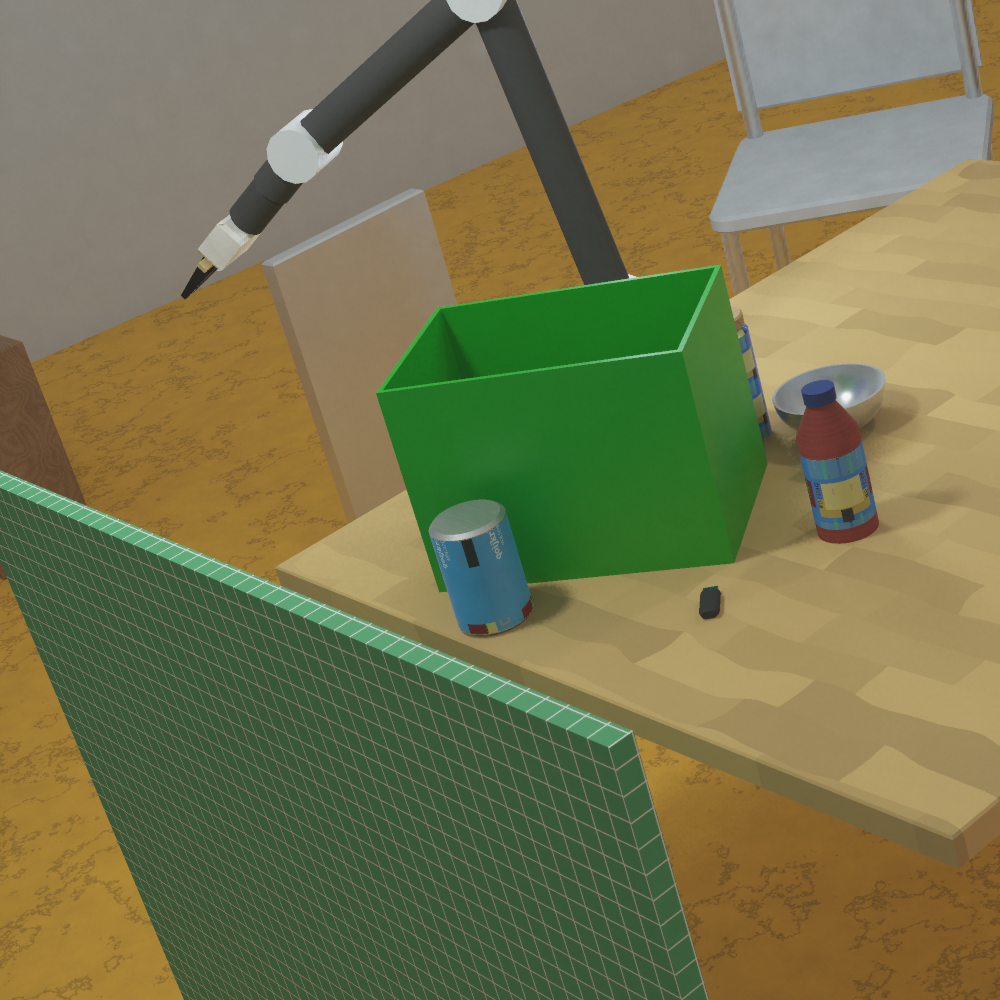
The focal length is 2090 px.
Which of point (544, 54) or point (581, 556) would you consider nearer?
point (581, 556)

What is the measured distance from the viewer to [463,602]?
76.21 inches

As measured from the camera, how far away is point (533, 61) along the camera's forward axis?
7.155ft

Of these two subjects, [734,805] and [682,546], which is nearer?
[682,546]

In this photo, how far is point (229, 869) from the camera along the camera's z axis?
1.925 meters

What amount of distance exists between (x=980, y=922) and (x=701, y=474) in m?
0.772

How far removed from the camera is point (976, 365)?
2191mm

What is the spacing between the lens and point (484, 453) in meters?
1.963

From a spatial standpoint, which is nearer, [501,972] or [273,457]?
[501,972]

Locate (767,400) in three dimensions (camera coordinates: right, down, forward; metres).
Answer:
(0.289, -0.107, 2.252)

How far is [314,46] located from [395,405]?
11.492 feet

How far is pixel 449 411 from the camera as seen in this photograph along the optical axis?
6.401 feet

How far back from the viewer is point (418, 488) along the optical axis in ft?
6.568

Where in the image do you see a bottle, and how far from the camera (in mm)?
(835, 467), 1892 mm

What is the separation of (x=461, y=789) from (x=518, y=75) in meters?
0.975

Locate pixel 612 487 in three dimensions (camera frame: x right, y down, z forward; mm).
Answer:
(105, -12, 1944)

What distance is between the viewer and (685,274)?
203.3cm

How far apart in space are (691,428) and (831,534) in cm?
16.8
